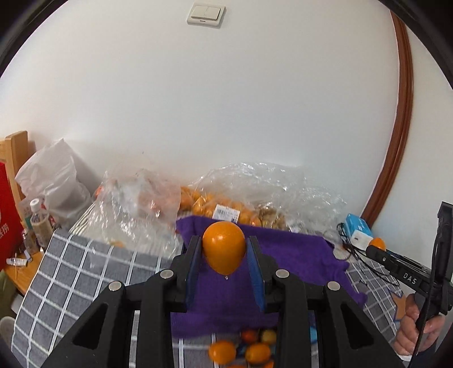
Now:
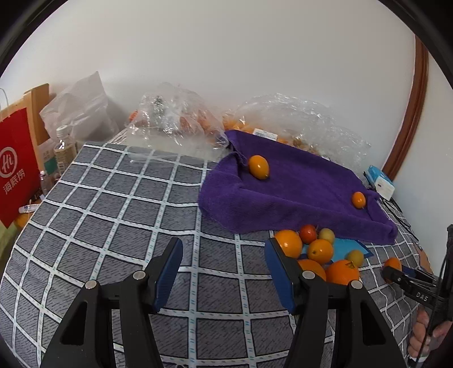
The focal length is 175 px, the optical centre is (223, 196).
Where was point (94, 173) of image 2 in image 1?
[64, 269]
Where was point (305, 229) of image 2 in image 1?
[245, 333]
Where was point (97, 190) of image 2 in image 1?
[69, 290]
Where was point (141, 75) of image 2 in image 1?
[107, 138]
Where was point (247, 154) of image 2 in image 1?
hidden
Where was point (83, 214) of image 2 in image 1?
[61, 312]
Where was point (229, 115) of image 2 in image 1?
[191, 189]
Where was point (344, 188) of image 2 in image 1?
[311, 258]
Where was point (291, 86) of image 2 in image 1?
[259, 147]
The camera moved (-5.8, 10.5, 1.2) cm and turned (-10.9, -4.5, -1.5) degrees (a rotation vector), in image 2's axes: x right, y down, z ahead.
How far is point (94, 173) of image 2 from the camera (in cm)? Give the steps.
Match in image 1: (64, 269)
Lens distortion: too large to triangulate
Estimated depth ≈ 19.1 cm
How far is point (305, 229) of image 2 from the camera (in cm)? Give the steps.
Match in image 1: (245, 333)
Lens distortion: too large to triangulate
Estimated depth ≈ 18.8 cm
